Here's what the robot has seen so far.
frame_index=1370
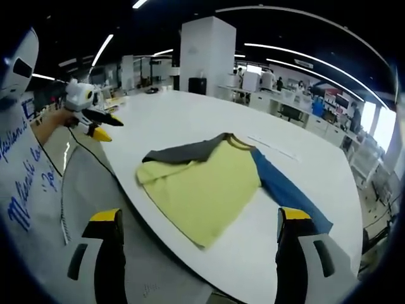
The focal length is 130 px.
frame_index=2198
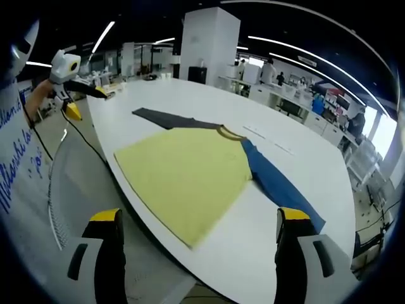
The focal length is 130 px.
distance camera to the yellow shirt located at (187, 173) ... 35.7 cm
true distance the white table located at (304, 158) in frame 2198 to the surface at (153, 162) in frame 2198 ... 61.8 cm
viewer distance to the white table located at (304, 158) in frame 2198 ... 47.7 cm
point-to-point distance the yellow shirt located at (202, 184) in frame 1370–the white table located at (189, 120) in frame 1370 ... 48.8 cm
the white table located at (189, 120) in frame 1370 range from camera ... 76.7 cm
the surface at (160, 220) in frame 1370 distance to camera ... 27.0 cm
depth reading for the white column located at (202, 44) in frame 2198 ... 231.1 cm
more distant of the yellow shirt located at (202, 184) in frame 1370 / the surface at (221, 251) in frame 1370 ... the yellow shirt located at (202, 184) in frame 1370
